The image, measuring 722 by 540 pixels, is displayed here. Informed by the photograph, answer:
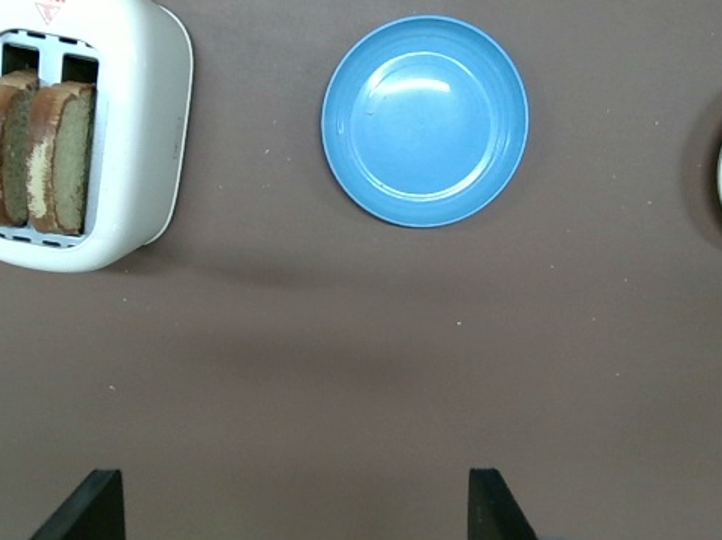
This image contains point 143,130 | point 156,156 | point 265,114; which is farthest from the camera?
point 265,114

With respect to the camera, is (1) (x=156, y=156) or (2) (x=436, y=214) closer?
(1) (x=156, y=156)

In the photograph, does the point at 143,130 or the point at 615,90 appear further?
the point at 615,90

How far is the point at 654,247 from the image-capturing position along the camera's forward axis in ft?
2.087

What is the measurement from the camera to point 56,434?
2.068ft

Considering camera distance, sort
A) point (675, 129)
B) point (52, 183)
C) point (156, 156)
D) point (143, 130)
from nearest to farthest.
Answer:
point (52, 183) → point (143, 130) → point (156, 156) → point (675, 129)

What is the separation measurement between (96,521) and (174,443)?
0.549 m

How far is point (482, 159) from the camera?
0.587 meters

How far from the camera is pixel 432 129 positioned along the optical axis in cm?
57.8

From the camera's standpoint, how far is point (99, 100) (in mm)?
403

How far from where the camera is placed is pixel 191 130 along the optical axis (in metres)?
0.566

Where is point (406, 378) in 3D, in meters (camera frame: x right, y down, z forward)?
(0.049, 0.119, 0.647)

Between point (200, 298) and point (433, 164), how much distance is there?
0.906 feet

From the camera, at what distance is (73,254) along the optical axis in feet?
1.394

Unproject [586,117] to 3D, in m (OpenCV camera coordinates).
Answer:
(0.227, -0.154, 0.597)

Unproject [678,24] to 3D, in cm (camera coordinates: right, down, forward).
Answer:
(31.3, -24.2, 58.3)

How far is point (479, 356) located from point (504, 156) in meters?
0.217

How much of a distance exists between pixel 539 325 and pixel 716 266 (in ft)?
0.661

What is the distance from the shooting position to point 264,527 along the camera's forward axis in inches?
26.67

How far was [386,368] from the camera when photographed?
2.106 feet

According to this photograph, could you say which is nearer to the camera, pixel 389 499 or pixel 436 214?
pixel 436 214

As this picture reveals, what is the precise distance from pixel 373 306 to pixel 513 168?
199 millimetres

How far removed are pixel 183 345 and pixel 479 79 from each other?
405 millimetres
